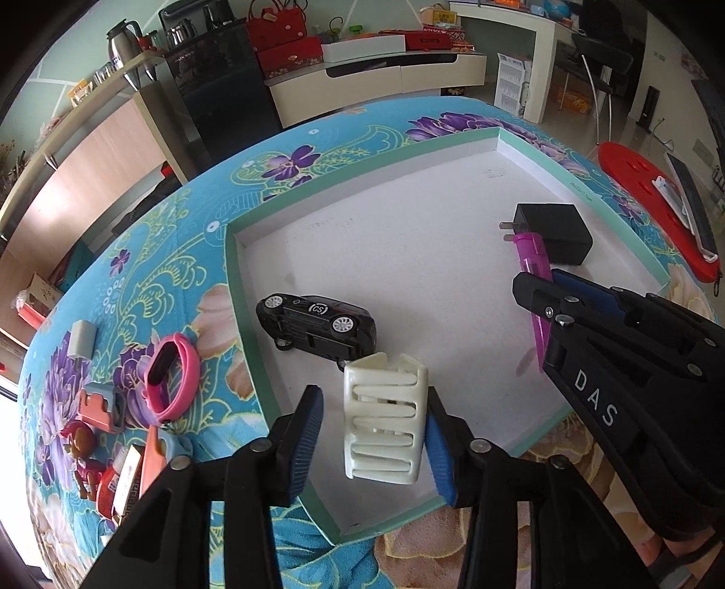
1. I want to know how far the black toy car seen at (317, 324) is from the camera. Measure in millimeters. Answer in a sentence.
The black toy car seen at (317, 324) sits 140 mm from the camera.
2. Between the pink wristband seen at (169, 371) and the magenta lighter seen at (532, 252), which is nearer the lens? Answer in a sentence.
The magenta lighter seen at (532, 252) and the pink wristband seen at (169, 371) differ in depth, and the closer of them is the magenta lighter.
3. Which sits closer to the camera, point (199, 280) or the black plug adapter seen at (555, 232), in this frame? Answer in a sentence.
Of point (199, 280) and the black plug adapter seen at (555, 232), nearest the camera position is the black plug adapter seen at (555, 232).
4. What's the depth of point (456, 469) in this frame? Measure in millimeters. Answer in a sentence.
The z-distance from the camera to point (456, 469) is 69 mm.
